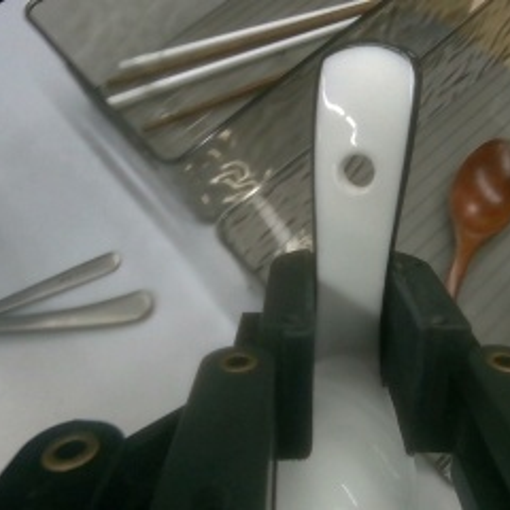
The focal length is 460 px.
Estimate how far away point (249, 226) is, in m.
0.29
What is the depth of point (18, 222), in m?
0.31
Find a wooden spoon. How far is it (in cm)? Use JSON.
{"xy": [489, 183], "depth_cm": 26.8}
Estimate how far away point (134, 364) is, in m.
0.27
